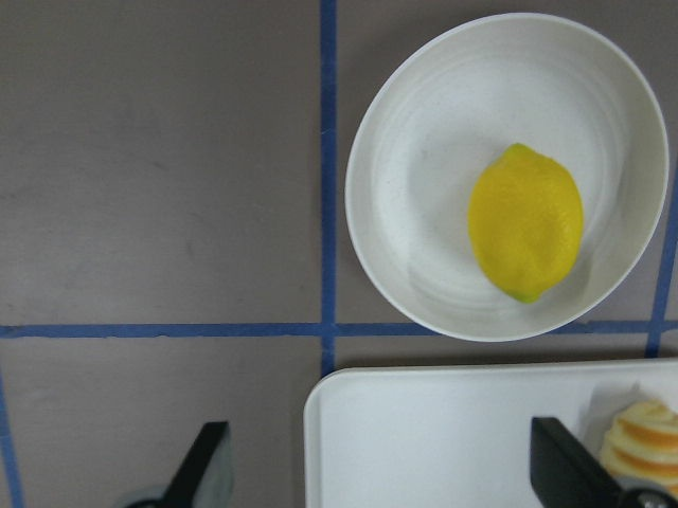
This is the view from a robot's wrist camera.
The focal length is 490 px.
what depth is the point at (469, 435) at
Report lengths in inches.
about 14.6 in
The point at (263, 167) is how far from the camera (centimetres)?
about 31.7 cm
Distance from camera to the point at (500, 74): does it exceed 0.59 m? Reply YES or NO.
NO
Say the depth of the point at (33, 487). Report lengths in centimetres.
about 37.3 cm
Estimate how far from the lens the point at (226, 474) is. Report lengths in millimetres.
about 140 mm
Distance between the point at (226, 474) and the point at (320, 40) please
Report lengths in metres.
about 0.250 m
